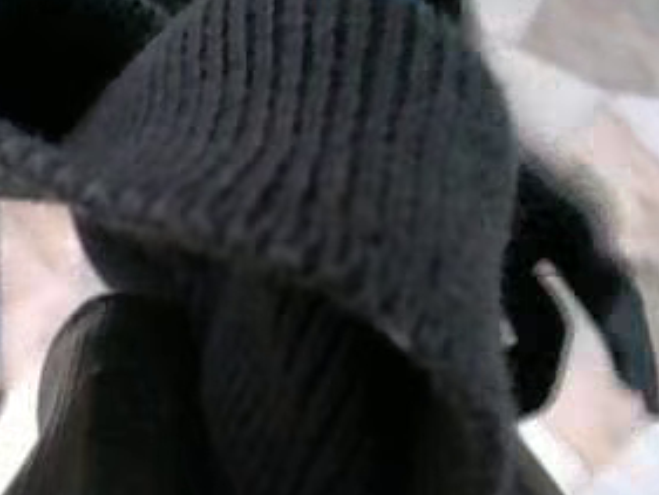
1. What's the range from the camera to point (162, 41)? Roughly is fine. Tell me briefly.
The camera is 7 centimeters from point (162, 41).
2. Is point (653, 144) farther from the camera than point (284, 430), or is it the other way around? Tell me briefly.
point (653, 144)
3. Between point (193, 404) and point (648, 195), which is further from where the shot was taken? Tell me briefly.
That would be point (648, 195).
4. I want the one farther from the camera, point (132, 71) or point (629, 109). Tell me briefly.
Point (629, 109) is deeper.
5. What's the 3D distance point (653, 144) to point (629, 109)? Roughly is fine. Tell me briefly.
7 centimeters
